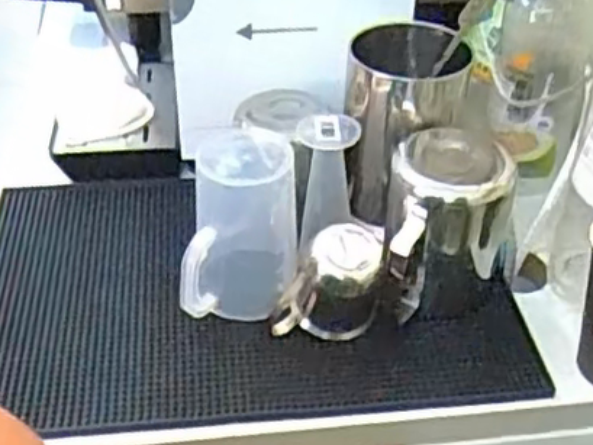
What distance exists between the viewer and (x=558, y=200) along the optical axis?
77.3 cm

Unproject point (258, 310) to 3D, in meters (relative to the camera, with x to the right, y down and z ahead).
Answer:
(-0.031, 0.072, 0.716)

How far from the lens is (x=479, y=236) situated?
705 mm

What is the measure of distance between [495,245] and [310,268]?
166 millimetres

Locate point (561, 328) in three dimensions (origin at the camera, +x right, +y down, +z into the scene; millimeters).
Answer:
(218, 86, 725)

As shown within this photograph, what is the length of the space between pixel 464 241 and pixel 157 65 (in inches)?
17.38

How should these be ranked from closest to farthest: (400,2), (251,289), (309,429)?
(309,429)
(251,289)
(400,2)

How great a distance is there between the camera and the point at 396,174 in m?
0.678

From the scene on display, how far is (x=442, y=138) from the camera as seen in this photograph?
69.9 centimetres

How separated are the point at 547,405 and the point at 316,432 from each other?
0.573 ft

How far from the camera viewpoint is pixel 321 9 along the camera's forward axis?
33.78 inches

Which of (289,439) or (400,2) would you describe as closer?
(289,439)

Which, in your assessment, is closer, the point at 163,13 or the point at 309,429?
the point at 309,429

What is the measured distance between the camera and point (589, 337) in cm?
64.8

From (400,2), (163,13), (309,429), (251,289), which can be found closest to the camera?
(309,429)

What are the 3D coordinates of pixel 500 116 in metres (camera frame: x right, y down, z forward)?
(0.192, -0.100, 0.815)

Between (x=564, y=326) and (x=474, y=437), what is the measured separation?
0.419 feet

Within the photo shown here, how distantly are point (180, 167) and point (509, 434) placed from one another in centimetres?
39.7

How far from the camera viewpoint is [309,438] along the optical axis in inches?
25.45

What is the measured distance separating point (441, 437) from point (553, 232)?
23.1cm

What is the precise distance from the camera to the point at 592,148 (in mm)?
668

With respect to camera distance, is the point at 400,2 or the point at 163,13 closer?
the point at 400,2

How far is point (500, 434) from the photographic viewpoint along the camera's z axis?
67.0 centimetres
